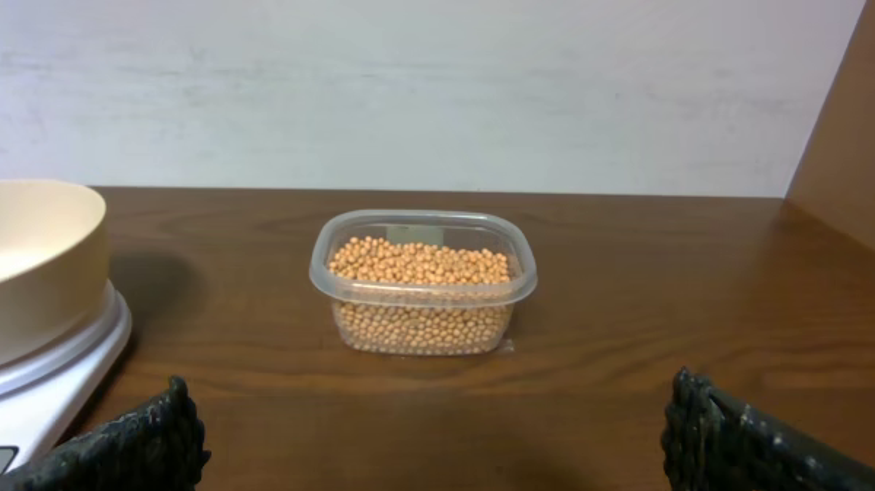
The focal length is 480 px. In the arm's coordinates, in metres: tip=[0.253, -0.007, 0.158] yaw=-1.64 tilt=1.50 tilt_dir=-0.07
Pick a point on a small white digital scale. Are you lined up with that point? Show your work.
Small white digital scale: pixel (25, 398)
Spot straight below the gripper: below the image
Offset right in the image ≈ -0.232 m
Offset up in the image ≈ 0.133 m
Image right, in the arm's axes = (cos(yaw), sin(yaw)) = (cos(-1.64), sin(-1.64)) = (-0.069, -0.998)
Image up, in the arm's axes = (-sin(yaw), cos(yaw)) = (0.998, -0.069)
Move = offset right × image right + offset up × image up = -0.232 × (-0.069, -0.998) + 0.133 × (0.998, -0.069) = (0.149, 0.222) m
New position = tip + move = (0.253, -0.007) + (0.149, 0.222) = (0.402, 0.215) m
Distance to move = √(0.149² + 0.222²) = 0.267 m
Lined up (within 0.02 m)? 0.267 ≥ 0.02, so no
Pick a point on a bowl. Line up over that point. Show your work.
Bowl: pixel (35, 239)
Spot straight below the gripper: below the image
Offset right in the image ≈ -0.287 m
Offset up in the image ≈ 0.243 m
Image right, in the arm's axes = (cos(yaw), sin(yaw)) = (cos(-1.64), sin(-1.64)) = (-0.069, -0.998)
Image up, in the arm's axes = (-sin(yaw), cos(yaw)) = (0.998, -0.069)
Move = offset right × image right + offset up × image up = -0.287 × (-0.069, -0.998) + 0.243 × (0.998, -0.069) = (0.262, 0.270) m
New position = tip + move = (0.253, -0.007) + (0.262, 0.270) = (0.515, 0.263) m
Distance to move = √(0.262² + 0.270²) = 0.376 m
Lined up already (within 0.02 m)? 0.376 ≥ 0.02, so no
